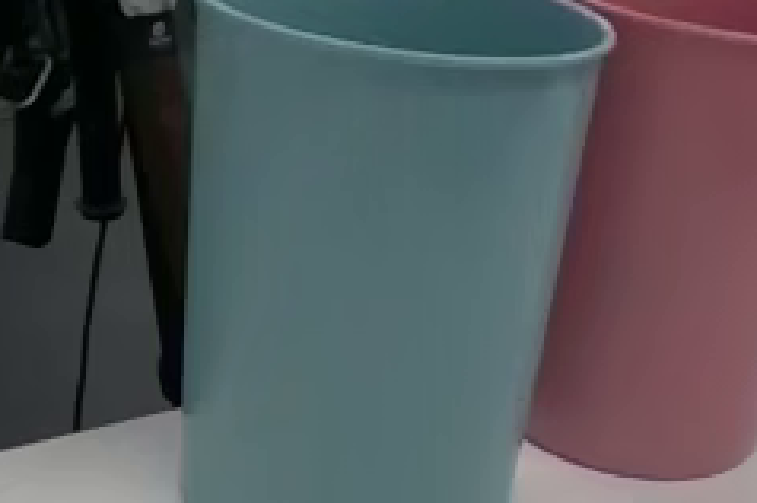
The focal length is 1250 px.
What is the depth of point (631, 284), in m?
0.548
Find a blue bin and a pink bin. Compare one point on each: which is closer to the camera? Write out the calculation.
Blue bin: at (376, 211), depth ~ 41.0 cm
Pink bin: at (710, 160), depth ~ 51.4 cm
Depths: 41.0 < 51.4
Answer: blue bin
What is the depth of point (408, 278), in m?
0.424
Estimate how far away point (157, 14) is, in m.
0.609
